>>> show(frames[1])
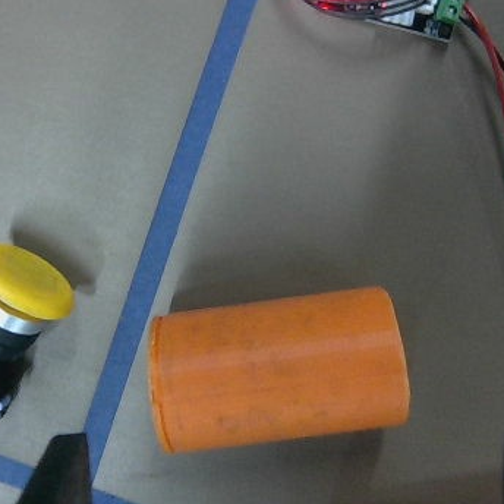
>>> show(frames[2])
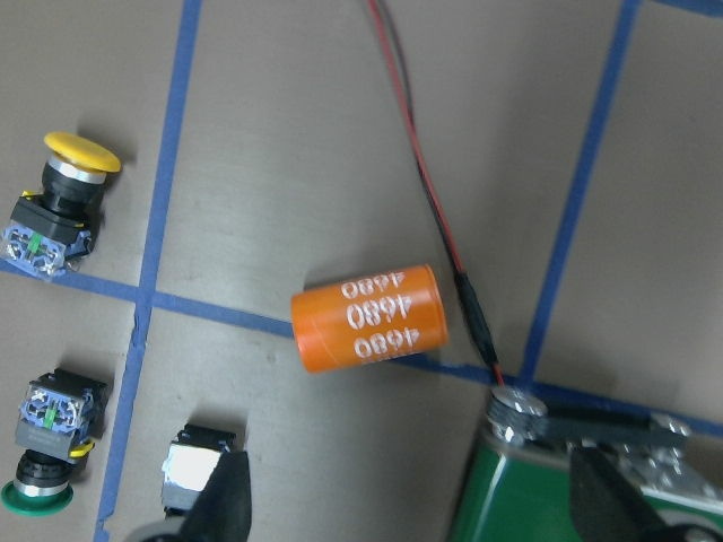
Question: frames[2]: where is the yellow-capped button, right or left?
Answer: left

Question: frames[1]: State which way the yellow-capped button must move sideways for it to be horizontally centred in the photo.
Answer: right

